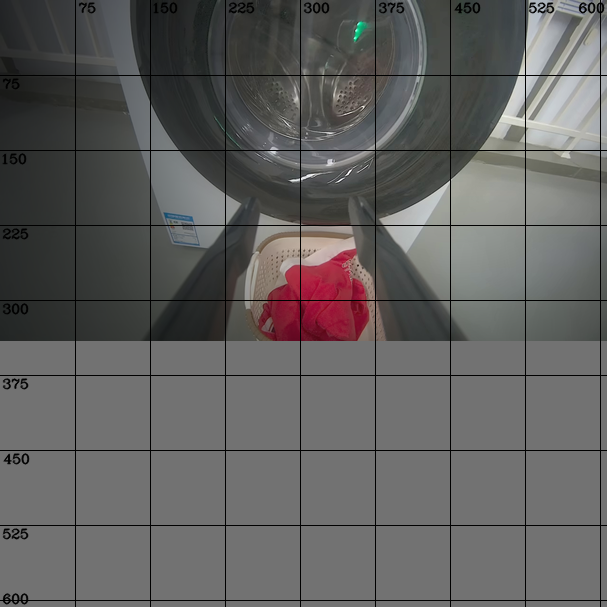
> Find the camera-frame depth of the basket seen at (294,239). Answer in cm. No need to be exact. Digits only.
50
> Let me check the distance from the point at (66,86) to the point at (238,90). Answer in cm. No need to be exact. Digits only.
122
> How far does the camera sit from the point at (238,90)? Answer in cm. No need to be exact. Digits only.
41
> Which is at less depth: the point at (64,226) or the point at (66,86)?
point at (64,226)
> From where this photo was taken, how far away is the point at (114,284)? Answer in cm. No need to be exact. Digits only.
49
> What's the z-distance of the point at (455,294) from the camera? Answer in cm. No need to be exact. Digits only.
57
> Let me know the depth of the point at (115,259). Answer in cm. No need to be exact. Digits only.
54
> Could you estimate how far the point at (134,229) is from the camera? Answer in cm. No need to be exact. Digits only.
62
